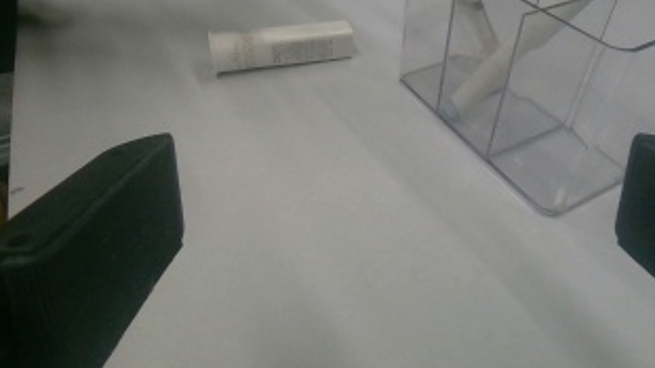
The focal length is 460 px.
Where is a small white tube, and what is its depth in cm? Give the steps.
Location: (289, 45)
Edges: (212, 52), (353, 40)
Span in the image = sqrt((353 - 212)^2 + (52 - 40)^2) = 142 px
True span: about 8.7 cm
Depth = focal length * true span / span in the image = 460 * 8.7 / 142 = 28.2 cm
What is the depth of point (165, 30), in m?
0.329
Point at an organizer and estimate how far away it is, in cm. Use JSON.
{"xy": [586, 85], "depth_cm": 16.2}
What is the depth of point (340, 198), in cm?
20.9
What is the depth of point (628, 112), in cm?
17.0
